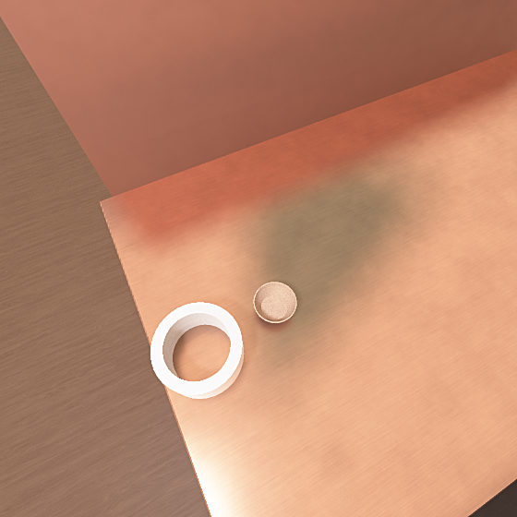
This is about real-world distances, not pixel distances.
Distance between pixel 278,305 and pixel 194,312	11.5 centimeters
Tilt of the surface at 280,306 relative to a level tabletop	0 degrees
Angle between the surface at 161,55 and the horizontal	90 degrees
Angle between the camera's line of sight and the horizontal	62 degrees
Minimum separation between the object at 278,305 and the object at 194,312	3.1 centimeters
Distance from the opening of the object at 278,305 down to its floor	2.0 centimeters
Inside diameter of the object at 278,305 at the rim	5.3 centimeters
